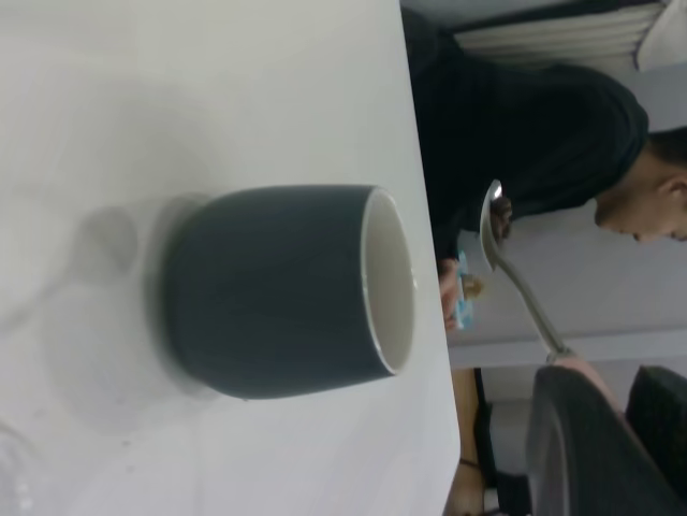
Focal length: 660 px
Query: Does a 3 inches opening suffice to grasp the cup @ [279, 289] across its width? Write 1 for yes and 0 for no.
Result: 0
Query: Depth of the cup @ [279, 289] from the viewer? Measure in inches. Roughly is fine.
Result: Looks like 9 inches.
